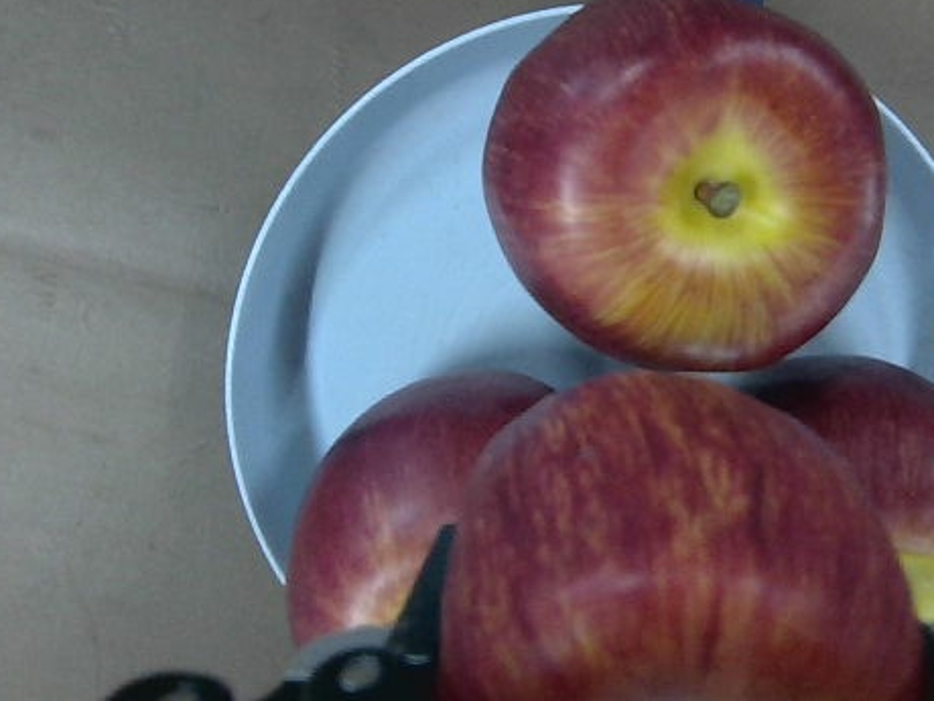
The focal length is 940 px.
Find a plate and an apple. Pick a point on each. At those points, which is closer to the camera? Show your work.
Plate: pixel (378, 285), depth ≈ 23.0 cm
Apple: pixel (671, 553), depth ≈ 11.5 cm
Compare the depths: 11.5 < 23.0
Closer: apple
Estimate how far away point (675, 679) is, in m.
0.111
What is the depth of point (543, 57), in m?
0.175
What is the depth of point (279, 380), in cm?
22.9
